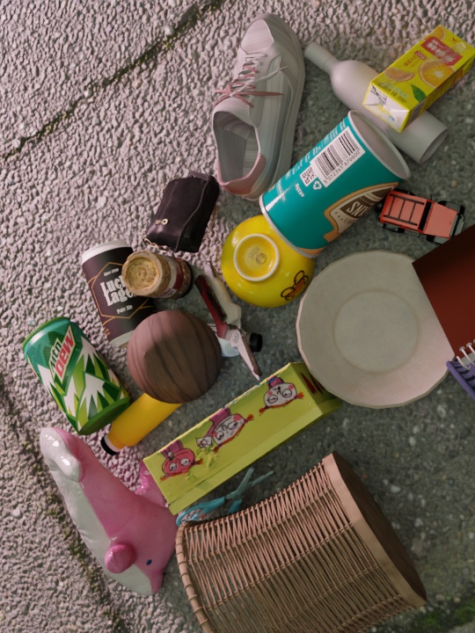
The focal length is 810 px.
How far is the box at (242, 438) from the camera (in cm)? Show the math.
Edge pixels: (158, 488), (318, 382)
True size ≈ 22.9 cm
Size in pixels = √((318 - 158)² + (488 - 382)²) = 192 px
Depth = focal length × true size / size in pixels = 810 × 22.9 / 192 = 96.6 cm
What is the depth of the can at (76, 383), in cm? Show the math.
Edge pixels: (41, 325), (109, 423)
True size ≈ 15.7 cm
Size in pixels = √((109 - 41)² + (423 - 325)²) = 119 px
Depth = focal length × true size / size in pixels = 810 × 15.7 / 119 = 106.9 cm
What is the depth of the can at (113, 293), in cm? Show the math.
Edge pixels: (87, 249), (124, 346)
True size ≈ 13.4 cm
Size in pixels = √((124 - 87)² + (346 - 249)²) = 104 px
Depth = focal length × true size / size in pixels = 810 × 13.4 / 104 = 104.4 cm
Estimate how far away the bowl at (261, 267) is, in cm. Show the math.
Edge pixels: (227, 236), (297, 297)
True size ≈ 11.4 cm
Size in pixels = √((297 - 227)² + (297 - 236)²) = 93 px
Depth = focal length × true size / size in pixels = 810 × 11.4 / 93 = 99.3 cm
